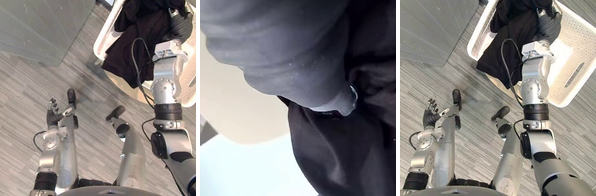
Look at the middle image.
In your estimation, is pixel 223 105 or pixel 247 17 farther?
pixel 223 105

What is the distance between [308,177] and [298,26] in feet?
0.255

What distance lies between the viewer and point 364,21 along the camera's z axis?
0.255 ft

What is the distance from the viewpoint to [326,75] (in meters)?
0.080

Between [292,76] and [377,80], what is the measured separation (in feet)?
0.125

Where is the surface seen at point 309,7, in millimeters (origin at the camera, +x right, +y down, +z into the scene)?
(4, -28, 63)

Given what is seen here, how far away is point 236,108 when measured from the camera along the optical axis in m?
0.331

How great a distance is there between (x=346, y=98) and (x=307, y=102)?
1.8 cm

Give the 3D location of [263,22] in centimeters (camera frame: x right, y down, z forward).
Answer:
(-1.0, -2.3, 6.4)

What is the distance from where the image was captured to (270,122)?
1.075 feet

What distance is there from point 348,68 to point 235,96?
0.259 metres

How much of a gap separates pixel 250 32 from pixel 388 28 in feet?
0.163

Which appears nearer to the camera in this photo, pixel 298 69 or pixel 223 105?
pixel 298 69

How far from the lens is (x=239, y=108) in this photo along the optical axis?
33.0cm

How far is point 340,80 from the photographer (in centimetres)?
8.5

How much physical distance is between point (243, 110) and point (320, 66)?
0.272 metres

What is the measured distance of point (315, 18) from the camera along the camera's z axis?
0.215ft

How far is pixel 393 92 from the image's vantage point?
0.080 meters

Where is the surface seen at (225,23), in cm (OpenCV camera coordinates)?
(-2.1, -2.2, 6.4)

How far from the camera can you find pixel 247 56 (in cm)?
7.2
